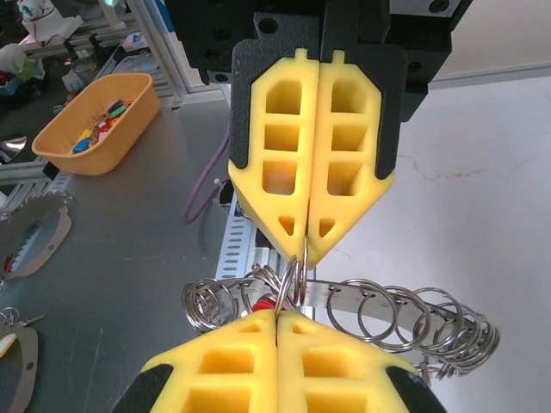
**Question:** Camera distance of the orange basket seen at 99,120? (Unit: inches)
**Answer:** Its depth is about 28 inches.

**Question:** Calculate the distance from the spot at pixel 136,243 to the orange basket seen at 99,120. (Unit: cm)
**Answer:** roughly 36 centimeters

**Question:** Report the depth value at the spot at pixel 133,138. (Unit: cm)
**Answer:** Its depth is about 65 centimeters.

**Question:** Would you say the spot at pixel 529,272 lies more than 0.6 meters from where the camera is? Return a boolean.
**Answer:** false

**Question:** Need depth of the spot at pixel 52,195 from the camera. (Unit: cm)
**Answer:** Its depth is about 59 centimeters.

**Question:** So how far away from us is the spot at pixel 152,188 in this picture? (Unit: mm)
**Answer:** Somewhere near 566 millimeters.

